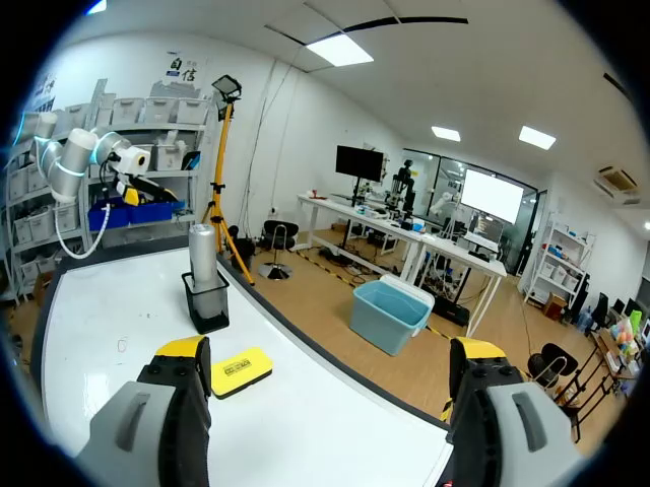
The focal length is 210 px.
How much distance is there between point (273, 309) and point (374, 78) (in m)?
3.313

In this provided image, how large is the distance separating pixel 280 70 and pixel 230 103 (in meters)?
1.410

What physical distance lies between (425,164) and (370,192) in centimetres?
284.0

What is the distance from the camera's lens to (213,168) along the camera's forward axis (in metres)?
2.089

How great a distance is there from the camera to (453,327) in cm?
177.5

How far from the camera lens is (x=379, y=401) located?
0.917 feet

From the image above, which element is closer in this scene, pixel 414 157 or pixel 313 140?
pixel 313 140

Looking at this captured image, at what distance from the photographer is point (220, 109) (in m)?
1.639

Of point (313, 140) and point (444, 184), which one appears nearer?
point (313, 140)

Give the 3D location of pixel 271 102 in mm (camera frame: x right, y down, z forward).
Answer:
(-772, -1912, 2268)

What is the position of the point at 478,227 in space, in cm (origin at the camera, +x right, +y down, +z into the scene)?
(144.1, -20.0, 171.4)

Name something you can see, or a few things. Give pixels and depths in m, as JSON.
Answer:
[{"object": "probe", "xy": [204, 255], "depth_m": 0.303}]

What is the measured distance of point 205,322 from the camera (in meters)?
0.340

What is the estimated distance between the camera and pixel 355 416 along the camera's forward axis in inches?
9.74

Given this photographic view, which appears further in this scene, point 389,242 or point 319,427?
point 389,242

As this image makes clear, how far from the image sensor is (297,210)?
3366 mm

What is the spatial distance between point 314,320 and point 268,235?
83.3 cm

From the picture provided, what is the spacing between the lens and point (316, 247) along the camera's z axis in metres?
3.160
